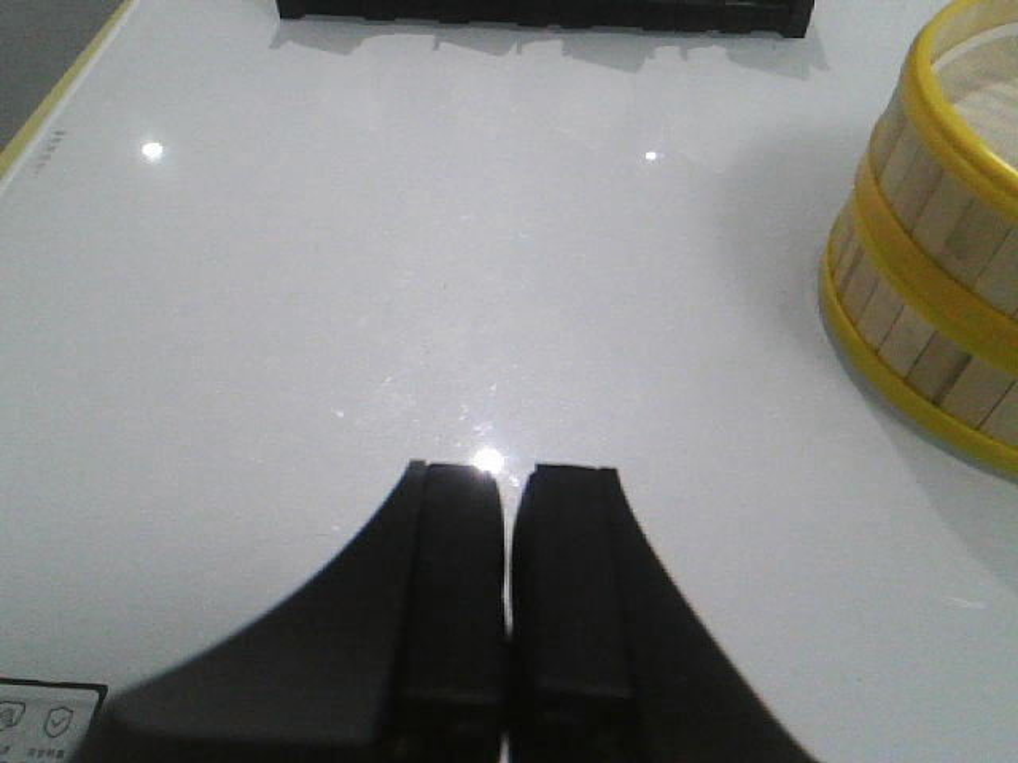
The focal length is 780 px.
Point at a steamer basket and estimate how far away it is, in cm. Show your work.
Position in the image: (920, 261)
Edges: (919, 34), (919, 423)
Span in pixels = 423 - 34 = 389 px
Real span ≈ 17.5 cm
Distance = focal length · real span / span in pixels = 780 · 17.5 / 389 = 35.1 cm
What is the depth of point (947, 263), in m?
0.32
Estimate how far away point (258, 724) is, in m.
0.06
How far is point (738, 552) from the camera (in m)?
0.33
